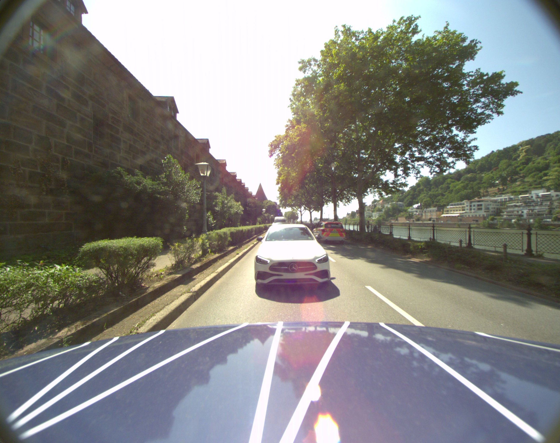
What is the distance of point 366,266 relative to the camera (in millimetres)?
7290

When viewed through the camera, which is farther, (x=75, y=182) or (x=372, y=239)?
(x=372, y=239)

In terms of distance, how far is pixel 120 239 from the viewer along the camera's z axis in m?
9.48

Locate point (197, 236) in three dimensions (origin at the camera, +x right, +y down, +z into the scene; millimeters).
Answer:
(-7874, 1206, 18428)

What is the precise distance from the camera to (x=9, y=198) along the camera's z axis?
564 centimetres

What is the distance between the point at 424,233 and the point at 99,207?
18464 mm

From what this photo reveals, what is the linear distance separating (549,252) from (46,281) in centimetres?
1398

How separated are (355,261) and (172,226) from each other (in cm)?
954

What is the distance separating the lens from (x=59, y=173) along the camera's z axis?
22.7ft

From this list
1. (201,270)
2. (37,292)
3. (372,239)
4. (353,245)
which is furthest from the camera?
(353,245)

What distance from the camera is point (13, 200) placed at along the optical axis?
573 centimetres

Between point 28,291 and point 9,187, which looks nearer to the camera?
point 28,291

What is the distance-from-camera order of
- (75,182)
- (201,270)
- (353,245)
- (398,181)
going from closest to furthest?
(201,270), (75,182), (353,245), (398,181)

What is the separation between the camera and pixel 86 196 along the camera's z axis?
7274 mm

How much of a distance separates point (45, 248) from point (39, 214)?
181 cm

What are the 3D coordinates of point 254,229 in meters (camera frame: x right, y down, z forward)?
(-2.38, 0.54, 17.62)

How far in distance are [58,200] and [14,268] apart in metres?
2.99

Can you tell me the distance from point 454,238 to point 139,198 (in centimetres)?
1676

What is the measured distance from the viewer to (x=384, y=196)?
31.1 metres

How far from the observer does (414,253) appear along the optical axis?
344 inches

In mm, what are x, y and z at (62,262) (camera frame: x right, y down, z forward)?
(-6318, 1114, 5697)

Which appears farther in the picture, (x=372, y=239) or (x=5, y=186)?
(x=372, y=239)

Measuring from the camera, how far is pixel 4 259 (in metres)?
5.54
